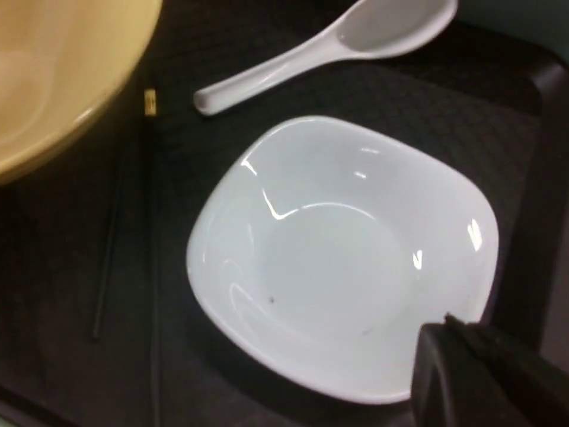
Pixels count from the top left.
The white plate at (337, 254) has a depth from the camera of 27.2 centimeters.
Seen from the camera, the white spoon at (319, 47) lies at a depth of 32.3 centimeters.
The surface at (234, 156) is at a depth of 30.0 centimeters.
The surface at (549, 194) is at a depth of 28.6 centimeters.
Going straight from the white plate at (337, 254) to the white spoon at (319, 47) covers 13.0 centimeters.
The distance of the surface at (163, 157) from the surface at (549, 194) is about 20.6 centimeters.
